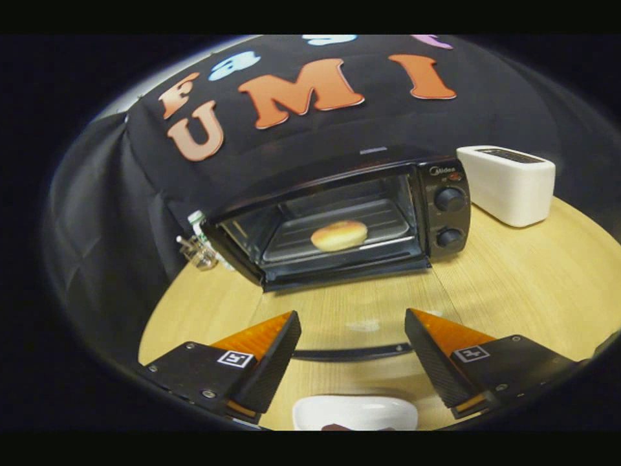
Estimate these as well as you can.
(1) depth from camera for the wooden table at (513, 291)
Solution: The camera is 0.173 m from the wooden table at (513, 291).
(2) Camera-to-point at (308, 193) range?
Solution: Maybe 0.257 m.
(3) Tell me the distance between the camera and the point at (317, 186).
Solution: 0.250 m, roughly.
